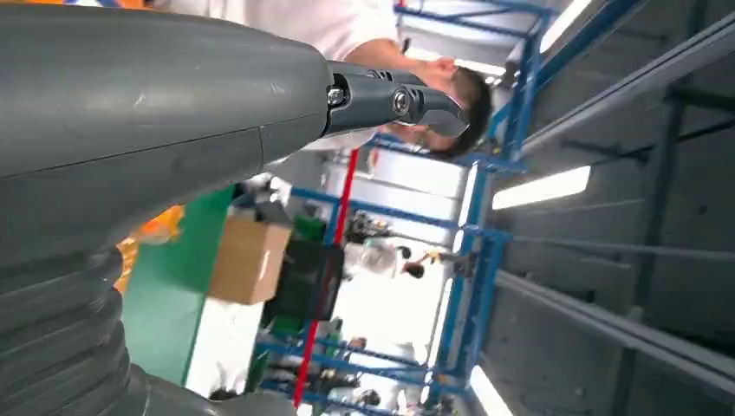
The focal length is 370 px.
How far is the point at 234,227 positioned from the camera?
950mm
